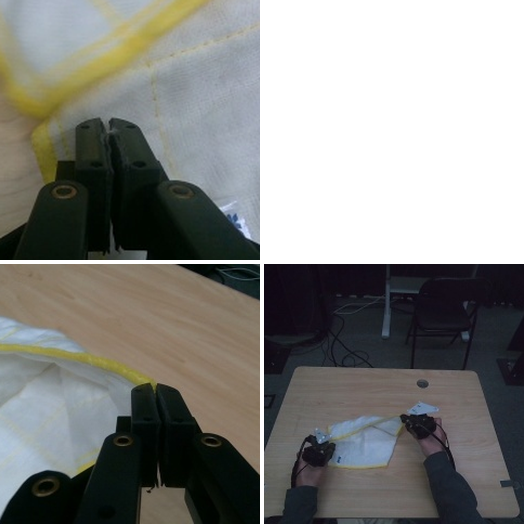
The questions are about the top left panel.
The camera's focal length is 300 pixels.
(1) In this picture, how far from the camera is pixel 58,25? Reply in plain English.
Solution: About 4.1 inches from the camera.
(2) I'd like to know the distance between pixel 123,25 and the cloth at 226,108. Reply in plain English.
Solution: 1.8 inches
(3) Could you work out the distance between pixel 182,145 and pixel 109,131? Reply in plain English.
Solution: The distance is about 1.1 inches.
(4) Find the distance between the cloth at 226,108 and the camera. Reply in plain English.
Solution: Depth: 4.4 inches.
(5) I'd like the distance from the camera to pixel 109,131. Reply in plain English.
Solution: About 3.7 inches from the camera.
